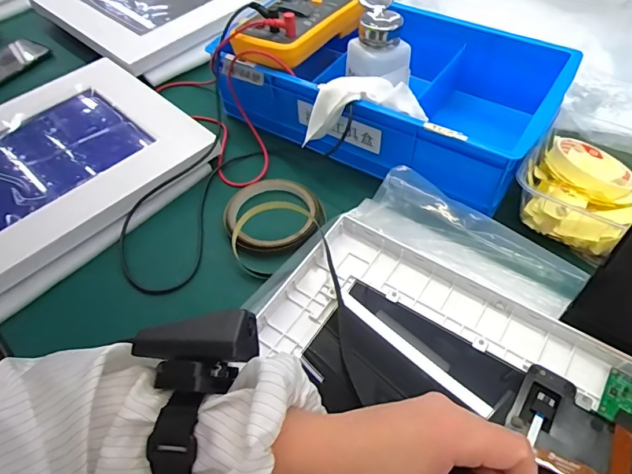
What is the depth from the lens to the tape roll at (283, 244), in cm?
43.3
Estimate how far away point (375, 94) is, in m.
0.409
